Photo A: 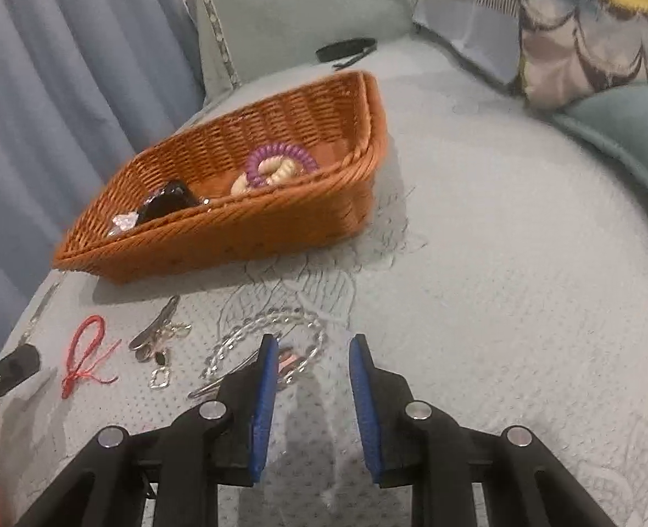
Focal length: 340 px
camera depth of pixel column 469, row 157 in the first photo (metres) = 0.251
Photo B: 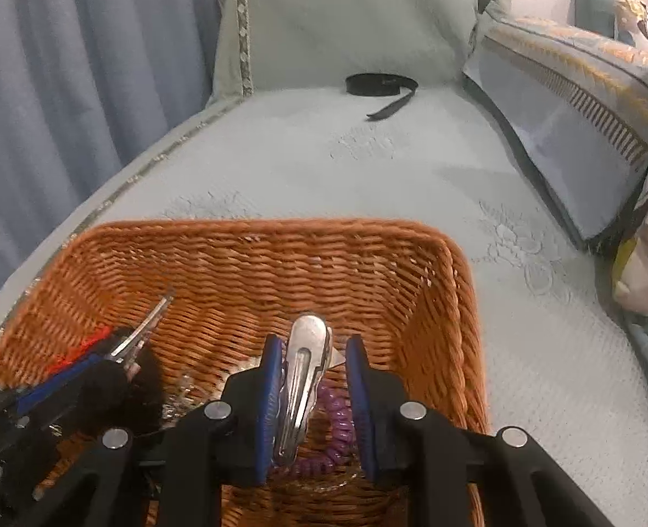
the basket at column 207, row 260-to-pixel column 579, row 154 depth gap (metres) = 0.073
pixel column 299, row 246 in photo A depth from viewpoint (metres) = 0.211
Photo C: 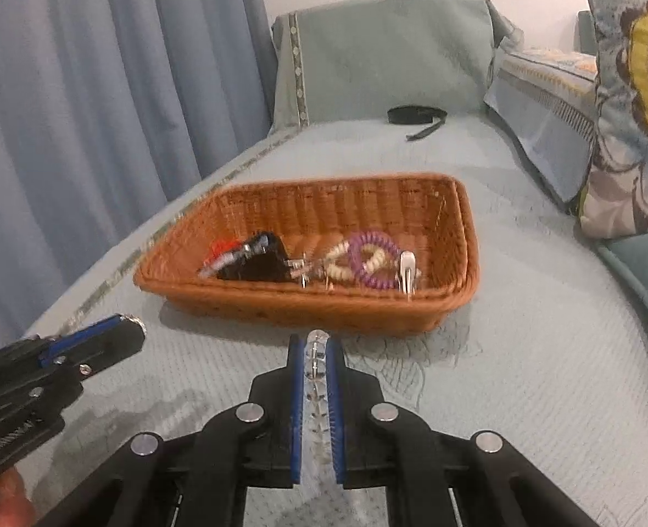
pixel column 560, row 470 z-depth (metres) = 0.140
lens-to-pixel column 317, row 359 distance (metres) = 0.116
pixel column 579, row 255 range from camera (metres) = 0.305
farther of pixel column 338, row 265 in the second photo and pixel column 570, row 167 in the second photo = pixel column 570, row 167 in the second photo
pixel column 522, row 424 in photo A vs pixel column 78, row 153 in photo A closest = pixel column 522, row 424 in photo A
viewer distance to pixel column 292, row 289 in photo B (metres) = 0.214
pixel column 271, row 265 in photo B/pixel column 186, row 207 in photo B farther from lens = pixel column 186, row 207 in photo B
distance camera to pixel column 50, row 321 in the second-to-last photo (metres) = 0.190
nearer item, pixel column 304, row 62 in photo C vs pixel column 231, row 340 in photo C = pixel column 231, row 340 in photo C
